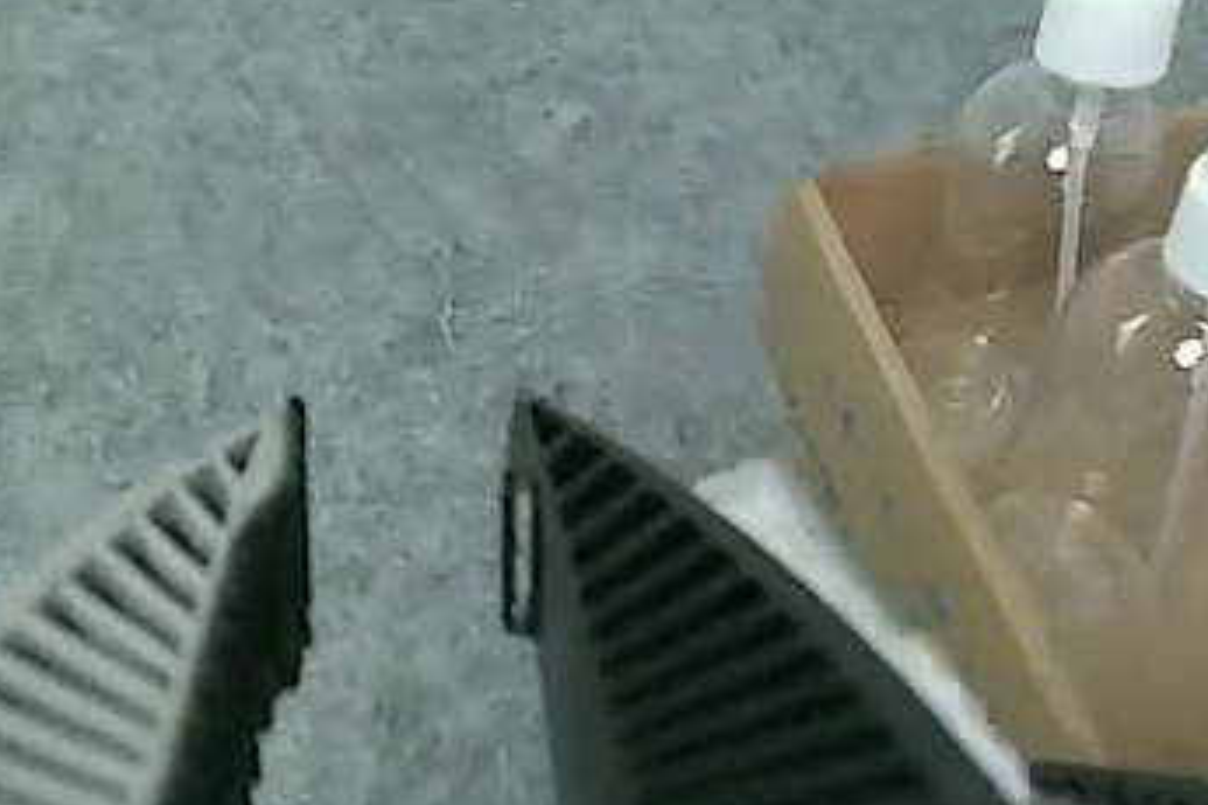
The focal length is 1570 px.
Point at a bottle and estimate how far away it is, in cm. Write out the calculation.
Location: (1055, 141)
Edges: (972, 96), (1156, 190)
Apparent span = √((1156 − 972)² + (190 − 96)²) = 207 px
Real span ≈ 3.5 cm
Depth = focal length × real span ÷ apparent span = 1570 × 3.5 ÷ 207 = 26.5 cm
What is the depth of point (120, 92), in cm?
38.9
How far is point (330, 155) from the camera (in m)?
0.375
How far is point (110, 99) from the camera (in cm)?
38.7
